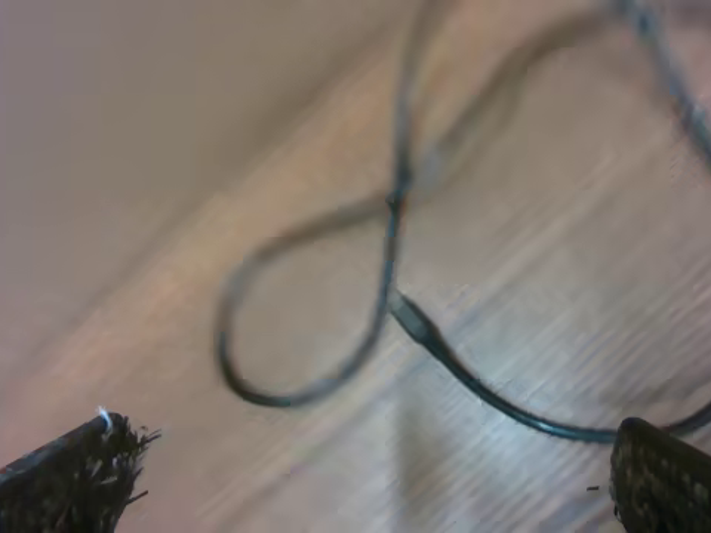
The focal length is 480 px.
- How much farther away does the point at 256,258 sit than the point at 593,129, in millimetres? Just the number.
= 53
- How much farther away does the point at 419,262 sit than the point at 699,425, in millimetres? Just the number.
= 66
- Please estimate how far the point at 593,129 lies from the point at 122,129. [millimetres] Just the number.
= 236
